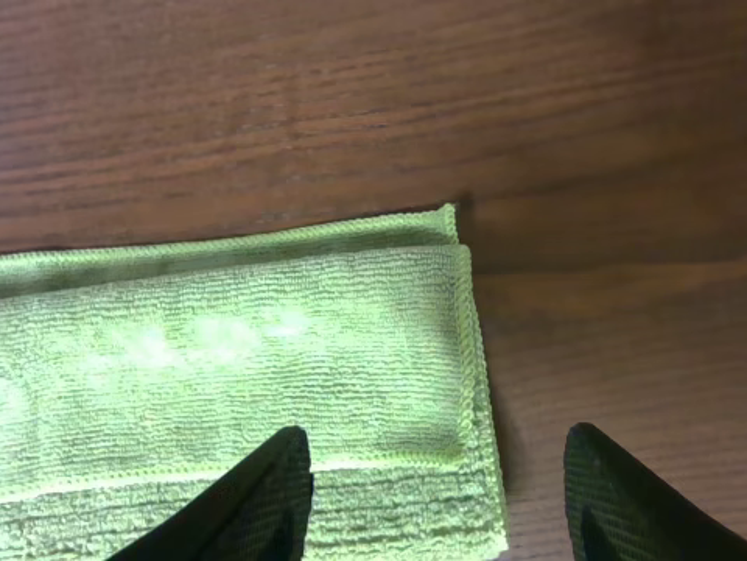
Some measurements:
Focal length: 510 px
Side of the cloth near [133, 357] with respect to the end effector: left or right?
left

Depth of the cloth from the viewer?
16.5 cm

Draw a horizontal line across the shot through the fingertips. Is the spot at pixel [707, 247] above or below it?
above

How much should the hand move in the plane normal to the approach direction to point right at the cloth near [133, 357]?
left: 9.8 cm; down: 2.1 cm

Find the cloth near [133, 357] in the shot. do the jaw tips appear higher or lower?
lower

